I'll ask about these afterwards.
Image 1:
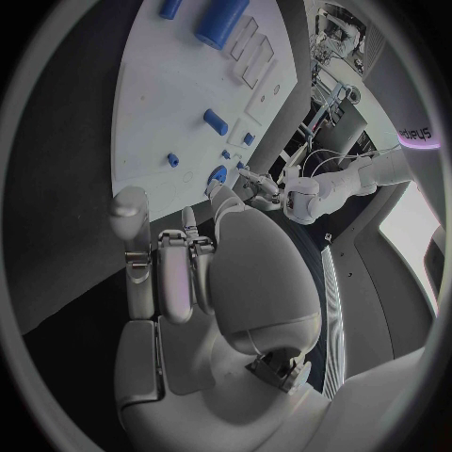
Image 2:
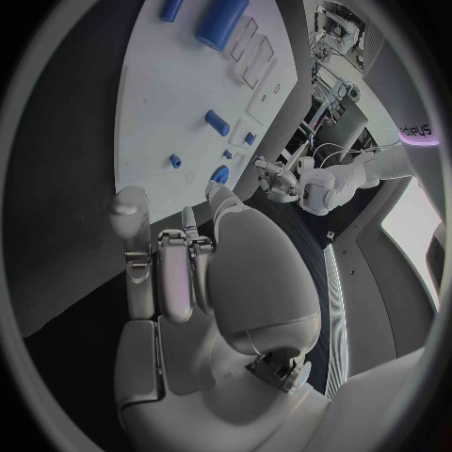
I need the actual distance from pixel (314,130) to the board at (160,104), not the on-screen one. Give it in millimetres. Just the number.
1678
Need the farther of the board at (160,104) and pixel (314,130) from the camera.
pixel (314,130)
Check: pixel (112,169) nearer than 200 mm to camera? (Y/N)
Y.
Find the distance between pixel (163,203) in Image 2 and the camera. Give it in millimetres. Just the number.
234
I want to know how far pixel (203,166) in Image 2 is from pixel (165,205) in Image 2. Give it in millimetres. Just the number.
103
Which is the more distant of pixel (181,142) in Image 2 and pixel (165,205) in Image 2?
pixel (165,205) in Image 2
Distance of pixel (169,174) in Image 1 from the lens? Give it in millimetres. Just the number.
198
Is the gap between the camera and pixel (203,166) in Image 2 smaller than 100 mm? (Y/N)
N.
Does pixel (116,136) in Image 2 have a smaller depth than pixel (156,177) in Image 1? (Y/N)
Y.
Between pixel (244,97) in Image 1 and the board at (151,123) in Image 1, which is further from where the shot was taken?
pixel (244,97) in Image 1
